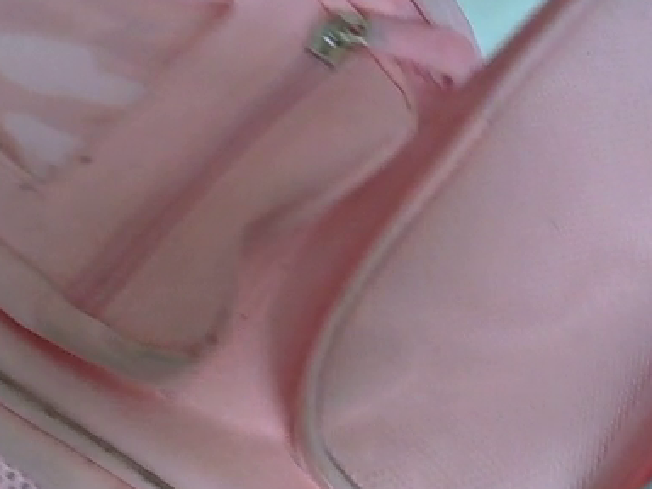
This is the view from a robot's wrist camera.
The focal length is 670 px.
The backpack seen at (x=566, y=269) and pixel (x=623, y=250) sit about 21mm from each other.
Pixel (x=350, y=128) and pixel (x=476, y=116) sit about 36mm from each other.
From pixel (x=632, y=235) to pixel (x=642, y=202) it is 10mm.
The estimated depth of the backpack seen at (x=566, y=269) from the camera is 181mm.
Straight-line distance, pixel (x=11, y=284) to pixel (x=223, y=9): 83mm.
